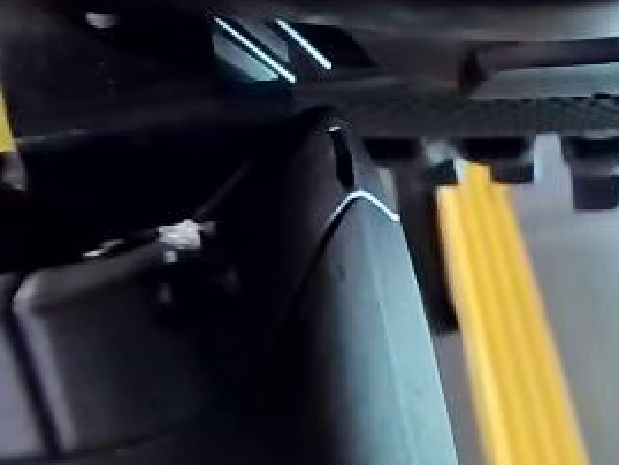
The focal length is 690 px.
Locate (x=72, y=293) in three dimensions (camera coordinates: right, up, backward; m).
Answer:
(-0.016, -0.004, -0.053)

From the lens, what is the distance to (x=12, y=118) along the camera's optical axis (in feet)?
0.223

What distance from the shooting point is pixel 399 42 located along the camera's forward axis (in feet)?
0.199

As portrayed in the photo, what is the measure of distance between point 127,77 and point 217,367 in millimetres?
26

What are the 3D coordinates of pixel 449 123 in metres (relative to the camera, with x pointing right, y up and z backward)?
(0.016, 0.013, -0.080)

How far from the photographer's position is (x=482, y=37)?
5.9 cm

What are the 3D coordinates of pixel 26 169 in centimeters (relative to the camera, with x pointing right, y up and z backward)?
(-2.4, 0.5, -6.8)

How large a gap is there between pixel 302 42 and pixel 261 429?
0.108ft

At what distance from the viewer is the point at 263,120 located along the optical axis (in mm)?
63

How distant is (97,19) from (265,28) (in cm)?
1.4

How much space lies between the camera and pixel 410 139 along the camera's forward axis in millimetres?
92

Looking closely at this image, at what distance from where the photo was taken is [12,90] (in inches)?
2.69

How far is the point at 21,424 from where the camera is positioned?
0.183 feet

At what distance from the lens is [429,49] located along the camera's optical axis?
0.205ft

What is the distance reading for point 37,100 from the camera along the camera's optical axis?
0.067m

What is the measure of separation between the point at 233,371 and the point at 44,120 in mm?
28
